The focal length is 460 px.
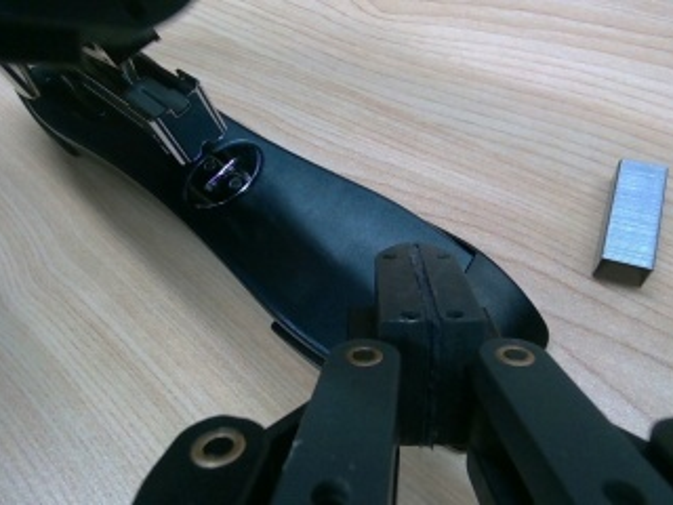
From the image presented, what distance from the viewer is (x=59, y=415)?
141mm

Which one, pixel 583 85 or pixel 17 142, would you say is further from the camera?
pixel 17 142

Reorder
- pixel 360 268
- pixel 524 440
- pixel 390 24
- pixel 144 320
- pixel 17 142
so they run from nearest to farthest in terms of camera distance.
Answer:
1. pixel 524 440
2. pixel 360 268
3. pixel 144 320
4. pixel 390 24
5. pixel 17 142

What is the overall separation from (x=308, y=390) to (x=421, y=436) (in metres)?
0.058

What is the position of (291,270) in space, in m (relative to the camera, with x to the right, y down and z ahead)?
(-0.012, 0.005, 0.130)

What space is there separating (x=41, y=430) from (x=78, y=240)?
0.068m

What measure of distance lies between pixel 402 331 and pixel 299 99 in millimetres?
147

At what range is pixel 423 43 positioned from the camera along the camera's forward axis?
188mm

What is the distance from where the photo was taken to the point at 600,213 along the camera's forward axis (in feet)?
0.425

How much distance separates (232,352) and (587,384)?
0.097m

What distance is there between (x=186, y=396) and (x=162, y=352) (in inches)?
0.69

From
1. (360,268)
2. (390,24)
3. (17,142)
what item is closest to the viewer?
(360,268)

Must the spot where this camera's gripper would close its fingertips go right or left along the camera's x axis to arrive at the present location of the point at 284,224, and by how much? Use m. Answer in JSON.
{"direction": "left", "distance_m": 0.033}

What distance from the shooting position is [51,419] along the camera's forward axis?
14.1 cm

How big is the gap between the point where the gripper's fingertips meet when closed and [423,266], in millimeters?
30

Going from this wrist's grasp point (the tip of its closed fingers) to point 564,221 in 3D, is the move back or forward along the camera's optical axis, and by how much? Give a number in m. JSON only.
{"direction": "forward", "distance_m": 0.020}

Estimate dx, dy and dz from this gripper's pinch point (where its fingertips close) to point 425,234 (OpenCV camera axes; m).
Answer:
(0.006, -0.011, 0.007)

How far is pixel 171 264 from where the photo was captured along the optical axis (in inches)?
6.31

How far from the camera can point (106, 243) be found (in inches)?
6.80

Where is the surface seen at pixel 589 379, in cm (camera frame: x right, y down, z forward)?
(6.3, 3.2, 10.8)

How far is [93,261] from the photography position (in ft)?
0.556

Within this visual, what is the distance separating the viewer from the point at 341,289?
122 millimetres

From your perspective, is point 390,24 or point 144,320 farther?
point 390,24

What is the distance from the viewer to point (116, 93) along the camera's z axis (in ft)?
0.455

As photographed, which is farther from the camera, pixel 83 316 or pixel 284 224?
pixel 83 316

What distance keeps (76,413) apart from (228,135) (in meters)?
0.098

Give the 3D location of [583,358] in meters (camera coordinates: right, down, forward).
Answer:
(0.063, 0.027, 0.111)
